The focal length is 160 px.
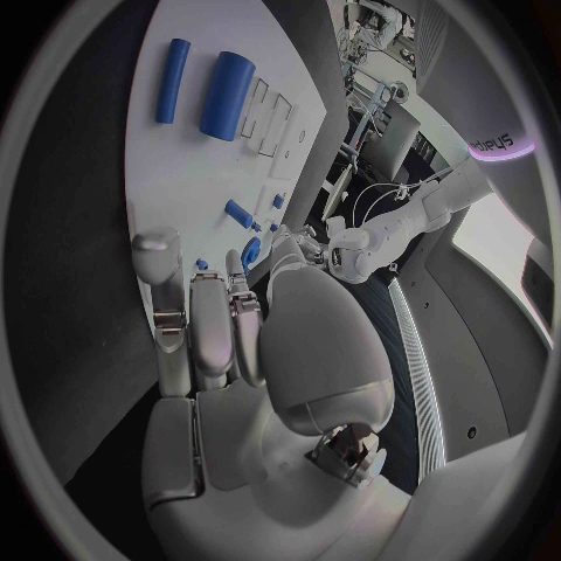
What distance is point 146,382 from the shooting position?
22.2 centimetres

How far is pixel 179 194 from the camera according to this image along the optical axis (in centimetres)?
12.5

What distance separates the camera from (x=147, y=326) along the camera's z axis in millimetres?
179

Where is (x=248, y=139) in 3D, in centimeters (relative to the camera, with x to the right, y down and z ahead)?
(-3.5, -14.1, 16.6)

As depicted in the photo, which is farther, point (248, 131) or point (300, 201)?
point (300, 201)

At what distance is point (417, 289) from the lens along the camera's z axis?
70.35 inches

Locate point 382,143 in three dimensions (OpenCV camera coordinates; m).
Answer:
(0.967, -0.996, 1.022)

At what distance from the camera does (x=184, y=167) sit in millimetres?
116

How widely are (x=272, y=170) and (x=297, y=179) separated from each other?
0.148m

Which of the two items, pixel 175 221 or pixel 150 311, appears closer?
pixel 175 221

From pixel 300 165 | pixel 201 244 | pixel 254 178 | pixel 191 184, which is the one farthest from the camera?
pixel 300 165

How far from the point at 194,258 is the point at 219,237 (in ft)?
0.148

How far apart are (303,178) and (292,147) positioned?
187 mm

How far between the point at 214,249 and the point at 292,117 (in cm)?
20.7

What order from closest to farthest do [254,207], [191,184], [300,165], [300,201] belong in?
[191,184] < [254,207] < [300,165] < [300,201]

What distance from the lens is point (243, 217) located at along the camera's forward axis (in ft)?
0.601

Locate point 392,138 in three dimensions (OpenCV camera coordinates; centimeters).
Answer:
(101.4, -99.3, 93.4)

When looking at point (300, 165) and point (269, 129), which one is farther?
point (300, 165)

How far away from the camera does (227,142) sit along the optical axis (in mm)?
142

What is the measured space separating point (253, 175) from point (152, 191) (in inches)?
5.96

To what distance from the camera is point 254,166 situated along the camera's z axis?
0.681 ft

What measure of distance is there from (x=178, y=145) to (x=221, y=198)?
0.261 ft

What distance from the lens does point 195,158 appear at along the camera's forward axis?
12.2cm
